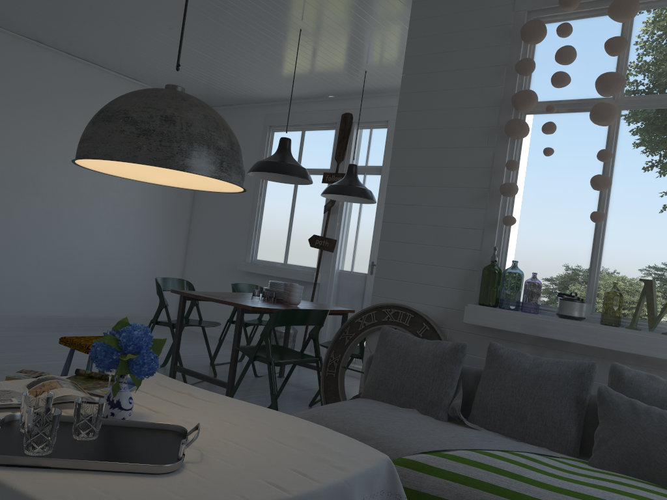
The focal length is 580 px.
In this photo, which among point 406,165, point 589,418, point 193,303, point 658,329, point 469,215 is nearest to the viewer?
point 589,418

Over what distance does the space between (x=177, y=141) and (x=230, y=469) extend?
1020 mm

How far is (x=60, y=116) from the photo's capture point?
773 centimetres

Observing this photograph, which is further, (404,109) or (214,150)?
(404,109)

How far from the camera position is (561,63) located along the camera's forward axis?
379 centimetres

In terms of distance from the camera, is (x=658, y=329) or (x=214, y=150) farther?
(x=658, y=329)

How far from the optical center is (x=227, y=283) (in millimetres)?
8975

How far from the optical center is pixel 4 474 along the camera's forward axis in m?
1.49

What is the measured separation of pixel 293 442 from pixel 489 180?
8.81 feet

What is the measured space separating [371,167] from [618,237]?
4.31 meters

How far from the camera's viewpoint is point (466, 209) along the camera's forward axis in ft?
13.7

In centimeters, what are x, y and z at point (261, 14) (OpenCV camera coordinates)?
(-70, -239, 561)

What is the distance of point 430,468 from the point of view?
8.91 ft

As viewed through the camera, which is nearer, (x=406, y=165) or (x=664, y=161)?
(x=664, y=161)

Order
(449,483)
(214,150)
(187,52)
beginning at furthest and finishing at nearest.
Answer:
(187,52)
(449,483)
(214,150)

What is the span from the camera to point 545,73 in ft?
13.1

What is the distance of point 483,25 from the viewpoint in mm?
4235

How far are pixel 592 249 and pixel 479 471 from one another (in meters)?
1.79

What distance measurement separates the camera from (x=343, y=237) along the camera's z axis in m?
7.80

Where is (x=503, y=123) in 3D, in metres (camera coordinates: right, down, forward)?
(1.20, -0.97, 4.07)

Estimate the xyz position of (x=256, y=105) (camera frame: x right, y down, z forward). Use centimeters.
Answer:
(-119, -240, 890)

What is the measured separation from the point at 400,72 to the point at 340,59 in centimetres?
72

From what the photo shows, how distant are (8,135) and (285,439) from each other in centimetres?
683
